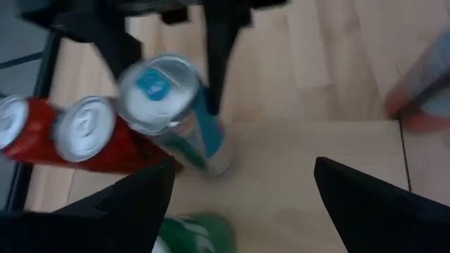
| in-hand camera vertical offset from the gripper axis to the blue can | 0.8 in up |
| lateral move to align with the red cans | 4.7 in left |
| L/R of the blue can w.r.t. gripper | left |
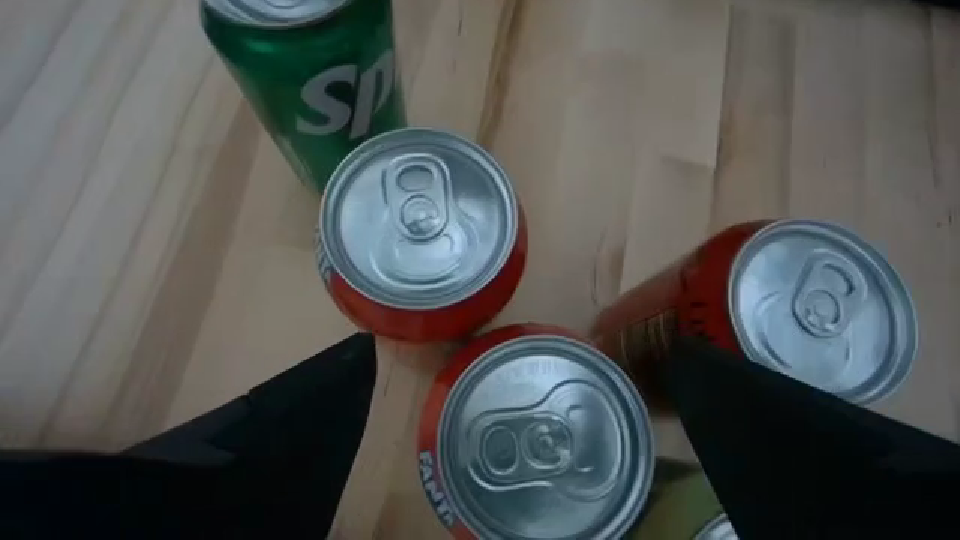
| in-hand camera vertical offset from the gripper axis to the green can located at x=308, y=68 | 2.6 in up |
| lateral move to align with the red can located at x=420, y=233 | 1.1 in left |
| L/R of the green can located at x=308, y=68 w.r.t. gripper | left |
